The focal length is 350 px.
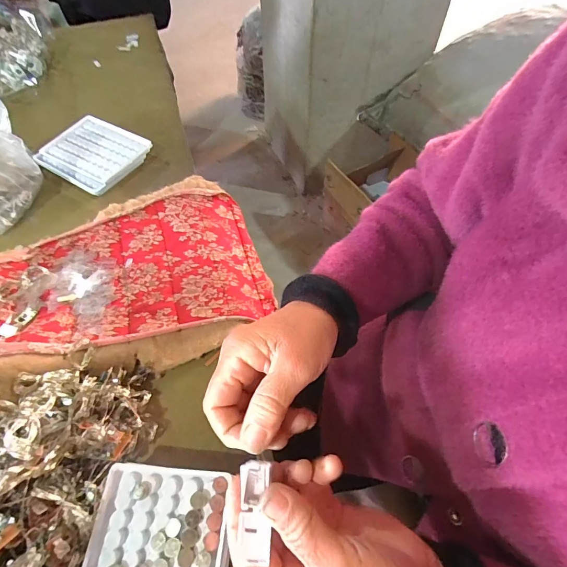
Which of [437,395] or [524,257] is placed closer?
[524,257]

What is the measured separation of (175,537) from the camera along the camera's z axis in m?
0.245

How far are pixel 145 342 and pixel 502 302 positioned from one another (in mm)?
303

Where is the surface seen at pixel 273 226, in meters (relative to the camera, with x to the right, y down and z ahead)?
(-0.039, -0.218, 1.346)

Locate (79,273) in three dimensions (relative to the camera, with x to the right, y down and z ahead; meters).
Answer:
(-0.229, -0.011, 0.393)

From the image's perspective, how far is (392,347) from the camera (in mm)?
399

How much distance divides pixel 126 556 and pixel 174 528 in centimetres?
3.6

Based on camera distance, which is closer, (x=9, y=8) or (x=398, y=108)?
(x=9, y=8)

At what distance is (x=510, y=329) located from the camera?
22.8cm

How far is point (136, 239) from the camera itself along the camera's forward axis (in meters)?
0.421

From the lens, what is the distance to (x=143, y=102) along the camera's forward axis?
1.913 feet

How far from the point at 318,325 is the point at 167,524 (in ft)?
0.595

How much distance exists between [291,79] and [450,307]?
3.968 ft

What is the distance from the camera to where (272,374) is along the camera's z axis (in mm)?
234

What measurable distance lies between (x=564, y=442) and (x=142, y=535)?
0.281 metres

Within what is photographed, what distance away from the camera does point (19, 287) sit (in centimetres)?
37.7

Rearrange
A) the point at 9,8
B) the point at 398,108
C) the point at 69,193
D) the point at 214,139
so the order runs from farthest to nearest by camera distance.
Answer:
the point at 214,139
the point at 398,108
the point at 9,8
the point at 69,193

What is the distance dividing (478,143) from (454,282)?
0.339 feet

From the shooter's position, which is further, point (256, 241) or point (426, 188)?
point (256, 241)

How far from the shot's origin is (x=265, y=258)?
4.309ft

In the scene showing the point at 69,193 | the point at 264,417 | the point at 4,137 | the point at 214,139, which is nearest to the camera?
the point at 264,417

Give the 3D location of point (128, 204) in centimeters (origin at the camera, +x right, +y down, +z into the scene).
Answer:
(-19.5, -9.9, 44.2)

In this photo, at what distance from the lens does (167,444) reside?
0.307m
